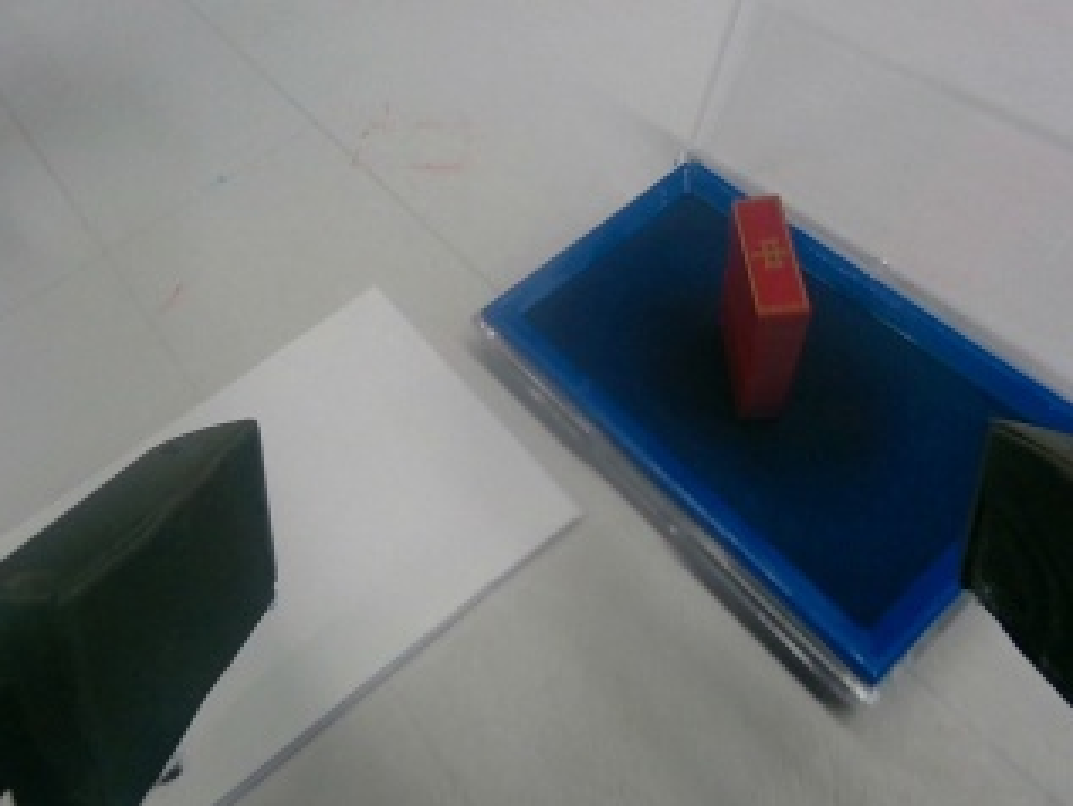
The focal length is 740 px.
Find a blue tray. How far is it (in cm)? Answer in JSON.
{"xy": [820, 499], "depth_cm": 16.7}
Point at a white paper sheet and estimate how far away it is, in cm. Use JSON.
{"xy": [414, 502], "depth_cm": 19.7}
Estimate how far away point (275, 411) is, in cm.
21.9
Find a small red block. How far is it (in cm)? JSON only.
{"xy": [766, 292], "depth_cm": 14.5}
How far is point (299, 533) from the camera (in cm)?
19.8
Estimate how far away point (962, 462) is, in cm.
16.7
